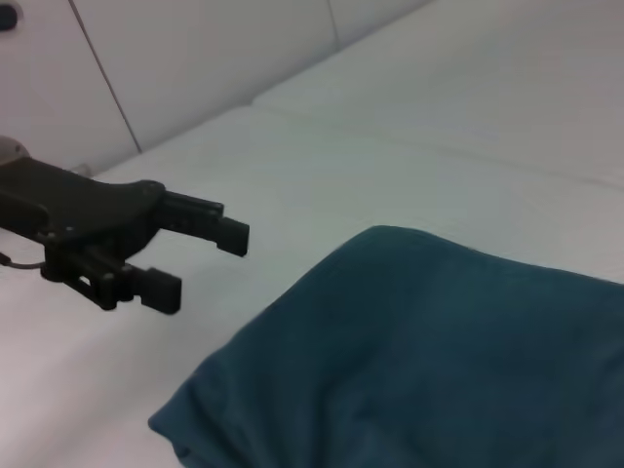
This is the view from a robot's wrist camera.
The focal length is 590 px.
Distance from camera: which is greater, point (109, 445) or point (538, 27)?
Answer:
Point (538, 27) is farther.
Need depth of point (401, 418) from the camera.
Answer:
It's roughly 330 mm from the lens.
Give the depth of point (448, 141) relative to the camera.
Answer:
Its depth is about 615 mm.
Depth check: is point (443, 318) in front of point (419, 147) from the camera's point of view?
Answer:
yes
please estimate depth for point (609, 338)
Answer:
Roughly 347 mm.
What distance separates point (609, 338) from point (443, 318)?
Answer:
Somewhere around 95 mm.
